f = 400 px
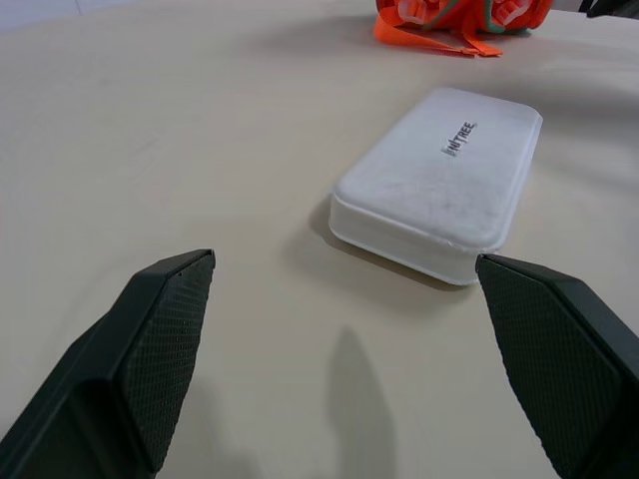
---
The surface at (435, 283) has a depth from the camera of 17.1 cm.
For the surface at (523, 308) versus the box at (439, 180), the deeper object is the box at (439, 180).
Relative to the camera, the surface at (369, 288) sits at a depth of 17.1 cm.
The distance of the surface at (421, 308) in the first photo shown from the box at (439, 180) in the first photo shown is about 6.5 cm.
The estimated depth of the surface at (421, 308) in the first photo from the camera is 16.2 cm.
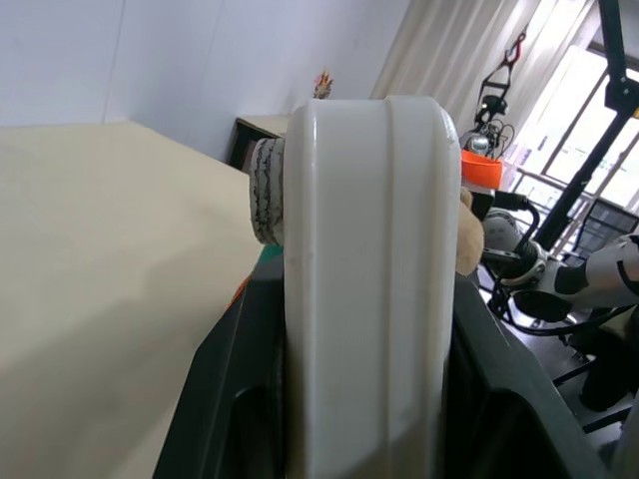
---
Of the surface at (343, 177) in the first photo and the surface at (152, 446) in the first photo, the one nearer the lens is the surface at (152, 446) in the first photo.
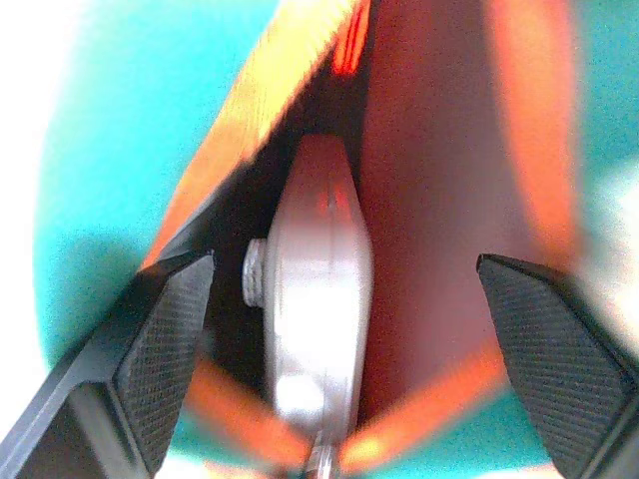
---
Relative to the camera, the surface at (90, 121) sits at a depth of 6.4 cm.
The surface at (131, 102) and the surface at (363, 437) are 9.9 cm apart.
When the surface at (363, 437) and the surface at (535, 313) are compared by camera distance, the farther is the surface at (363, 437).
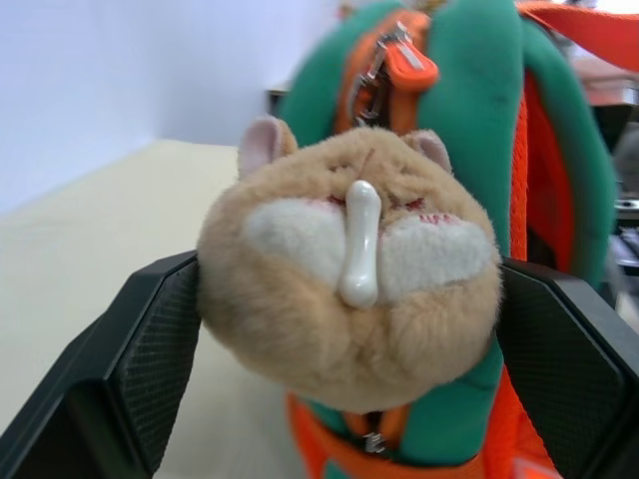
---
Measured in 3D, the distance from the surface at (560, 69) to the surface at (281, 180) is 8.9 cm.
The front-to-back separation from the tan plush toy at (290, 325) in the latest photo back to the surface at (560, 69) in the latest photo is 3.6 cm.
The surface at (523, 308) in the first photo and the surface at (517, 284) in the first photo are 0.5 cm apart.
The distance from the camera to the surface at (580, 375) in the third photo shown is 6.5 cm.
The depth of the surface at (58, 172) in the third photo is 6.4 cm.
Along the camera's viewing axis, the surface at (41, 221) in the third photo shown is 6.4 cm out.
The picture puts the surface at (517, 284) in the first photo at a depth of 8.3 cm.
